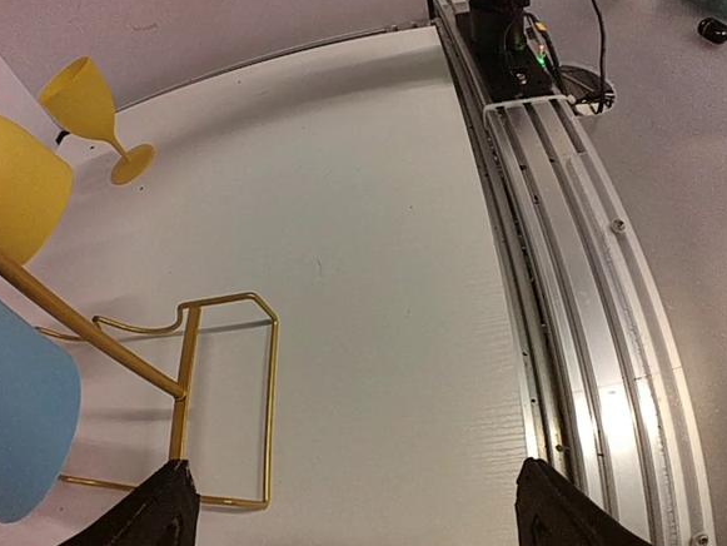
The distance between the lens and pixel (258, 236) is 398 mm.
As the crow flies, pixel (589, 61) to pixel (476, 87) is 151 mm.
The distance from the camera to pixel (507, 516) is 233 mm.
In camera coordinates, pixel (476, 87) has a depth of 427 mm.
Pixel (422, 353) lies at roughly 304 mm from the camera.
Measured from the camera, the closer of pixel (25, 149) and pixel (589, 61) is pixel (25, 149).
